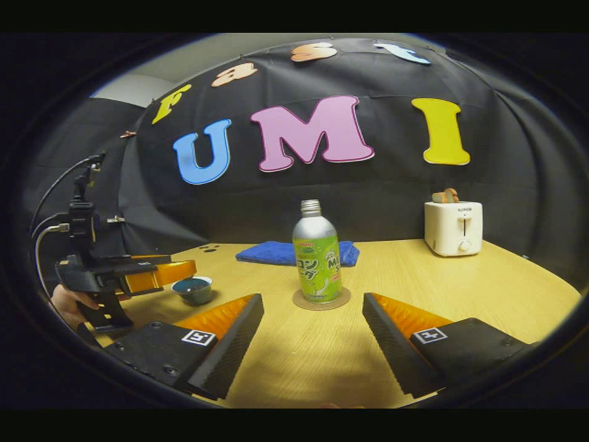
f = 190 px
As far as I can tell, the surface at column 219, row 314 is 101 millimetres from the camera.
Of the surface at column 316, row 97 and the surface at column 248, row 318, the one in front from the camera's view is the surface at column 248, row 318.
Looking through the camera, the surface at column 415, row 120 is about 394 millimetres away.
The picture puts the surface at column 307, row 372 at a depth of 119 millimetres.
